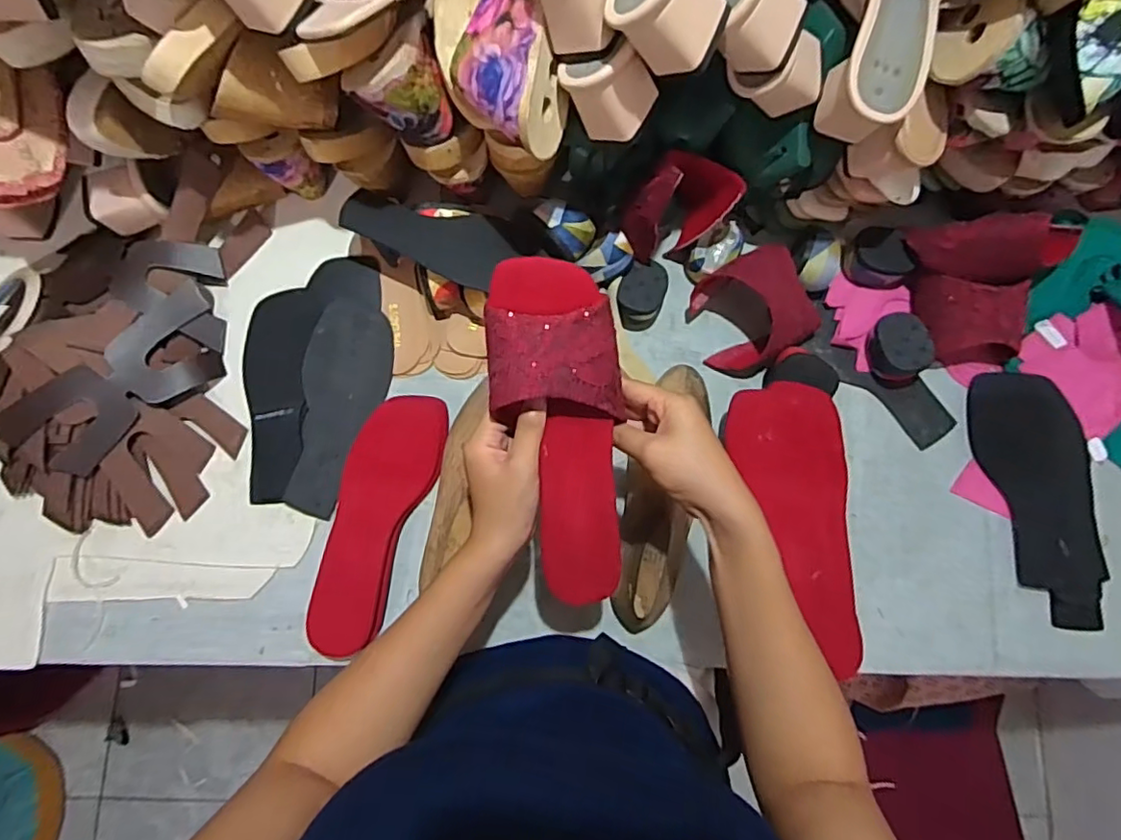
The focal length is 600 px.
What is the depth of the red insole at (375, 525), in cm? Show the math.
Edge pixels: (422, 395), (322, 656)
Physical span ≈ 25.6 cm
Span in pixels = √((422 - 322)² + (656 - 395)²) = 280 px
Distance from the camera = focal length × physical span / span in pixels = 600 × 25.6 / 280 = 54.9 cm
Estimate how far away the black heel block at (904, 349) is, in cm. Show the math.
Edge pixels: (900, 312), (900, 386)
Physical span ≈ 7.2 cm
Span in pixels = 386 - 312 = 74 px
Distance from the camera = focal length × physical span / span in pixels = 600 × 7.2 / 74 = 58.4 cm
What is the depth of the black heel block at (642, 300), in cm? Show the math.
Edge pixels: (652, 260), (628, 330)
Physical span ≈ 7.3 cm
Span in pixels = √((652 - 628)² + (330 - 260)²) = 74 px
Distance from the camera = focal length × physical span / span in pixels = 600 × 7.3 / 74 = 59.2 cm
